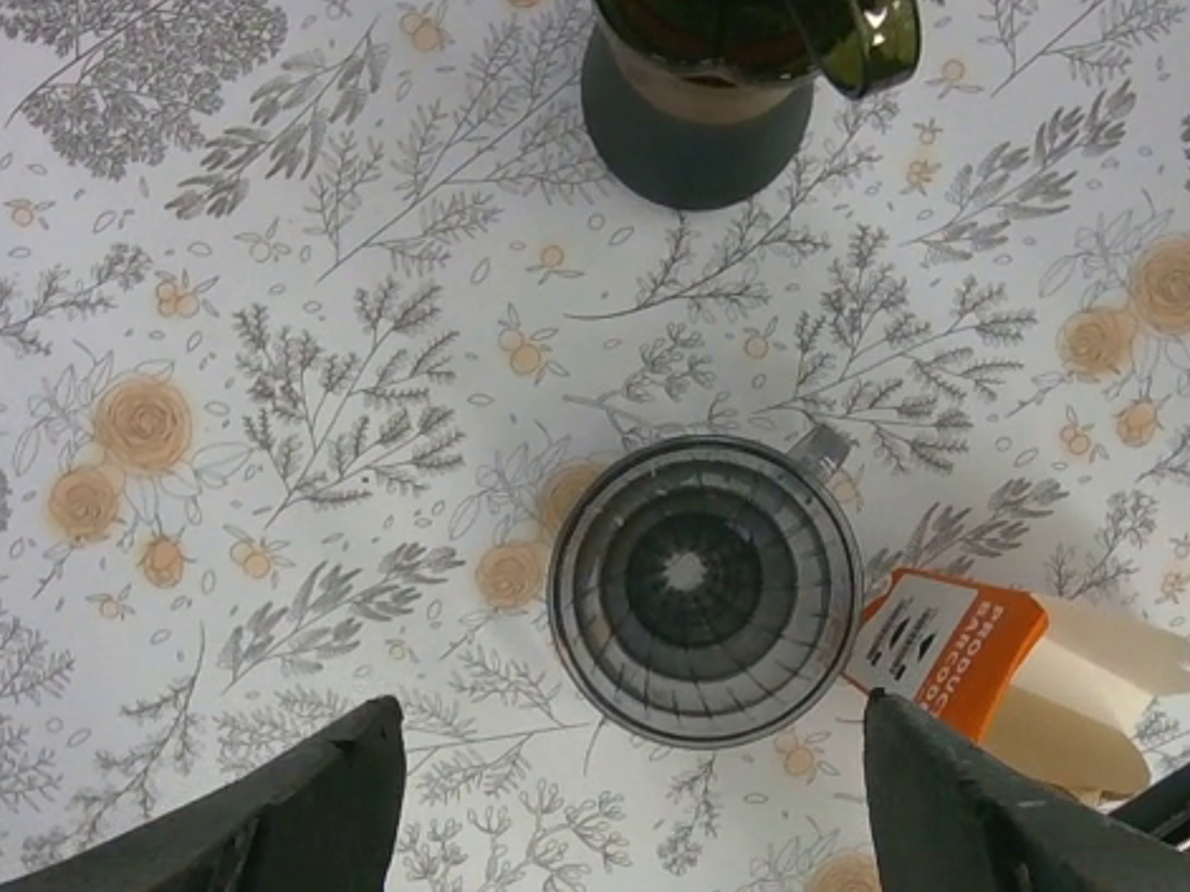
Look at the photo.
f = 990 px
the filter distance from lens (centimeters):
41.1
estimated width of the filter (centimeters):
10.3
